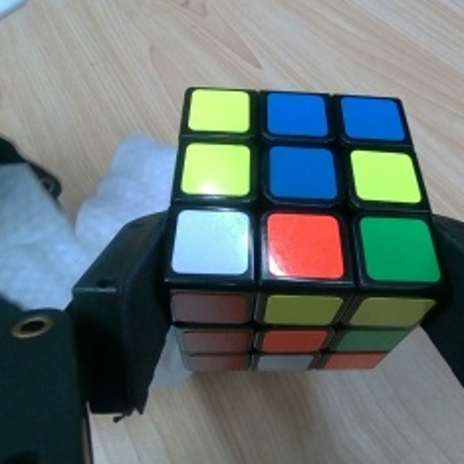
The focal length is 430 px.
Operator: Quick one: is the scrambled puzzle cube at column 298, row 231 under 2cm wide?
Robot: nope
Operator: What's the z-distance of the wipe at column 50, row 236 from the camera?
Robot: around 13.2cm
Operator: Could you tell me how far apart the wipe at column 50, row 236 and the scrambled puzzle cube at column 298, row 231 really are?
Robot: around 8.8cm
